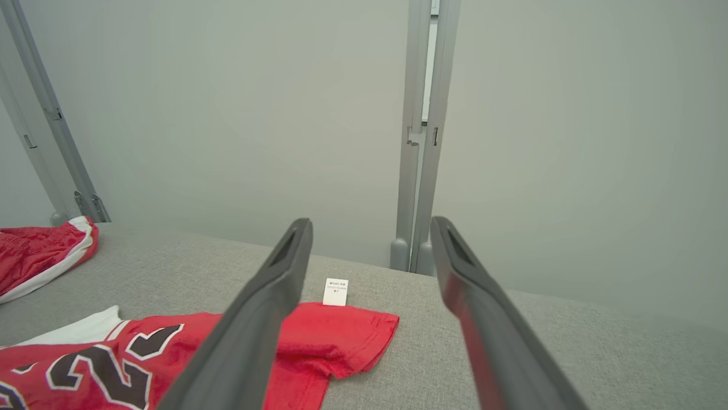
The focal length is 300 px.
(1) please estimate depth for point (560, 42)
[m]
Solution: roughly 0.465 meters
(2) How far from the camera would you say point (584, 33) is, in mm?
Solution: roughly 451 millimeters
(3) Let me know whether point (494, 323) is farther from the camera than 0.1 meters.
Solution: nope
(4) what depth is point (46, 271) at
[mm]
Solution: roughly 366 millimeters
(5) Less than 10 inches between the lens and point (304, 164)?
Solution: nope
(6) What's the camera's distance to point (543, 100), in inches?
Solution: roughly 19.9 inches
